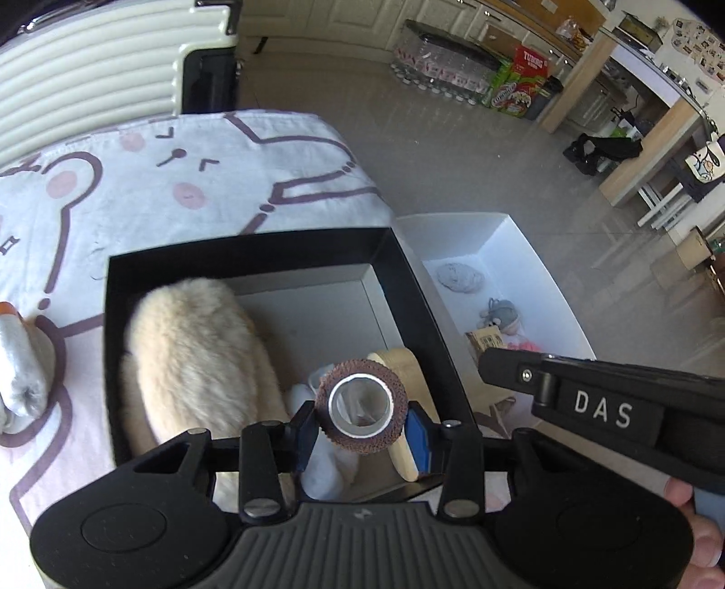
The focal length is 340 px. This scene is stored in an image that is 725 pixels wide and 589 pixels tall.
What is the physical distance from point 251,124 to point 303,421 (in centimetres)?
39.9

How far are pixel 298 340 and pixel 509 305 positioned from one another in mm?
399

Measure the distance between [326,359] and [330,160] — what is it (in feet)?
0.835

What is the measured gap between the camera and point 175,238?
10.18 inches

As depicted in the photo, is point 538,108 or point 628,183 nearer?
point 628,183

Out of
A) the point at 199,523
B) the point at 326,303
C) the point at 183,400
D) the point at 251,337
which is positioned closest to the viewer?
the point at 199,523

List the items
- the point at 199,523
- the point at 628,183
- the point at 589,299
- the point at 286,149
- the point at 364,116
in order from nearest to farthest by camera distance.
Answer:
the point at 199,523
the point at 286,149
the point at 589,299
the point at 364,116
the point at 628,183

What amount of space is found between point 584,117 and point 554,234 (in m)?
1.694

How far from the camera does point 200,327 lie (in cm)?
16.0

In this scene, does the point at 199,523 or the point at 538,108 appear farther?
the point at 538,108

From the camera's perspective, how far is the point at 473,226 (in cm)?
51.0

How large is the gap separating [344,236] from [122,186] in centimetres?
25.2

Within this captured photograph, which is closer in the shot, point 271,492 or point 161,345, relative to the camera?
point 271,492

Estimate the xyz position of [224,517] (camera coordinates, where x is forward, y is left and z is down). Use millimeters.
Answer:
(54, 26, 37)

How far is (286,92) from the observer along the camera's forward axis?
0.808 meters

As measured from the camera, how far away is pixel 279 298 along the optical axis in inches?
10.11

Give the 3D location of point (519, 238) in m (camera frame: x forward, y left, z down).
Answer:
(0.512, -0.272, -0.150)

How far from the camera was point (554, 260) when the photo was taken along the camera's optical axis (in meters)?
0.749

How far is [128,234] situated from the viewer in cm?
24.6

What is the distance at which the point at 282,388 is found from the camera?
0.719 ft

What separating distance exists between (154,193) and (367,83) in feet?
3.448

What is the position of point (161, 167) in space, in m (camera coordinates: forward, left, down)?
(0.289, 0.213, -0.172)

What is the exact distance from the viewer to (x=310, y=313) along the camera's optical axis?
260 millimetres
